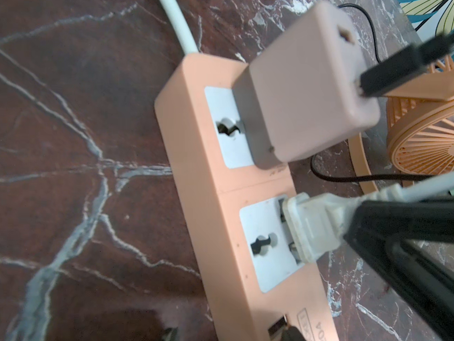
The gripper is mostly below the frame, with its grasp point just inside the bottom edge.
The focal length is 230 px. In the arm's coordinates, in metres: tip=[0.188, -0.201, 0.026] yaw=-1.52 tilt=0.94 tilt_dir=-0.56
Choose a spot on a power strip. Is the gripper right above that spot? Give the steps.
Power strip: pixel (265, 292)
Where the gripper would land: (210, 330)
Offset right in the picture ~ 0.010 m
Offset up in the picture ~ 0.017 m
Picture right, in the arm's axes = (cos(yaw), sin(yaw)) = (cos(-1.52), sin(-1.52)) = (0.051, -0.999)
Picture up, in the arm's axes = (-sin(yaw), cos(yaw)) = (0.999, 0.051)
Move = offset right * picture right + offset up * picture up = 0.010 * (0.051, -0.999) + 0.017 * (0.999, 0.051) = (0.017, -0.009) m
New position = tip + move = (0.188, -0.201) + (0.017, -0.009) = (0.205, -0.210) m
Distance to move = sqrt(0.017**2 + (-0.009)**2) = 0.019 m
Lined up (within 0.02 m)? 0.019 < 0.02, so yes
